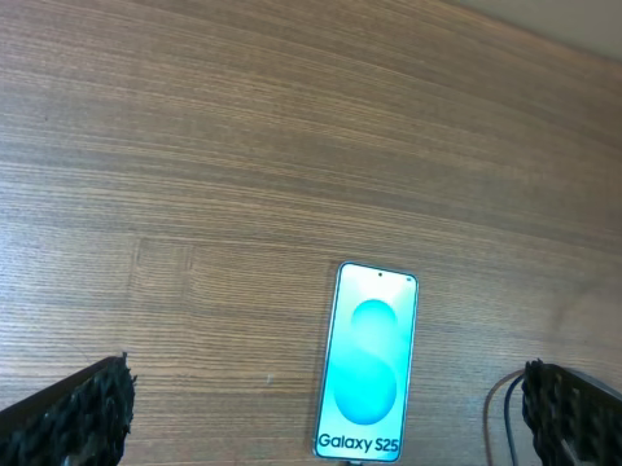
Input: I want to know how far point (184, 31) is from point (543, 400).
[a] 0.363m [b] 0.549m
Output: a
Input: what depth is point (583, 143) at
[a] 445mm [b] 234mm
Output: a
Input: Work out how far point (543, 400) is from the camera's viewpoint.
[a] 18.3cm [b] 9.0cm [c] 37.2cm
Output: b
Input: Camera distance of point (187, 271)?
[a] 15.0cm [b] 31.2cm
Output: b
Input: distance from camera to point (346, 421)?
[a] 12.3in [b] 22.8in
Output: a
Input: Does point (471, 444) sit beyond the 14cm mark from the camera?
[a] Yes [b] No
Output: a
